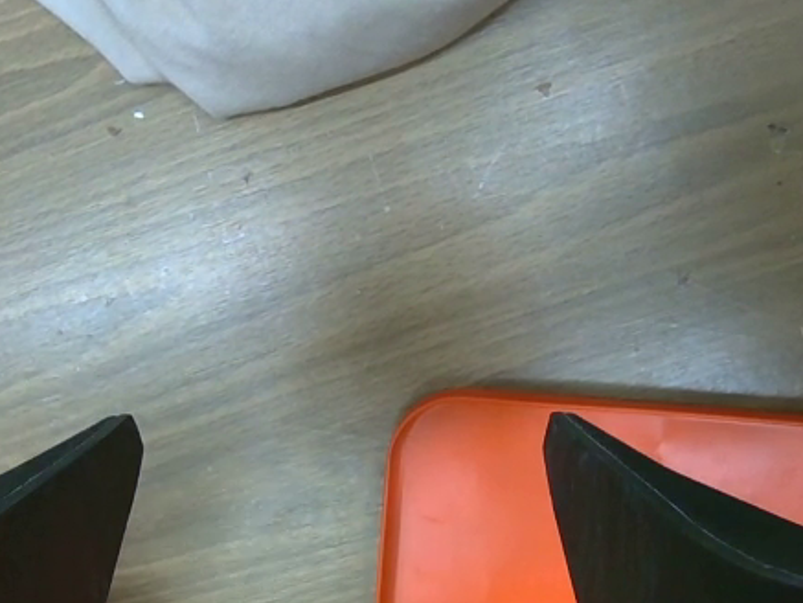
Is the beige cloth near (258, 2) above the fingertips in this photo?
yes

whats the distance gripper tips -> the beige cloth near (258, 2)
about 11.0 centimetres

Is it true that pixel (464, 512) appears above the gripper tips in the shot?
no

